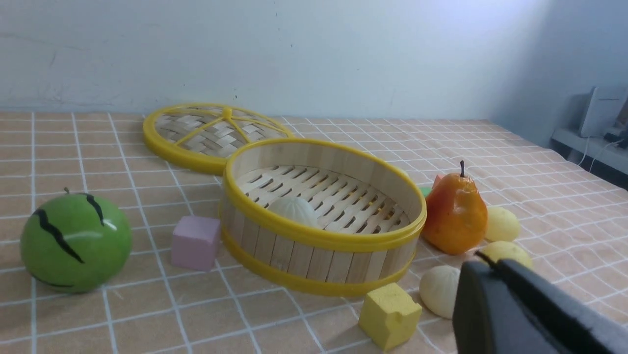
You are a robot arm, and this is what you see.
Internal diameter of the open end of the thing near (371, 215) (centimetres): 21
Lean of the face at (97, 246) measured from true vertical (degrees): 27
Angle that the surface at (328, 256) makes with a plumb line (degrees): 2
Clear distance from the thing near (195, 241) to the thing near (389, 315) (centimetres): 13
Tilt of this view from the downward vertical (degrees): 65
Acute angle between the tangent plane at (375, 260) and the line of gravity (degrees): 1
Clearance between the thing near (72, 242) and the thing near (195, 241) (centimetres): 4
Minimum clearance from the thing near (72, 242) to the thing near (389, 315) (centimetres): 19
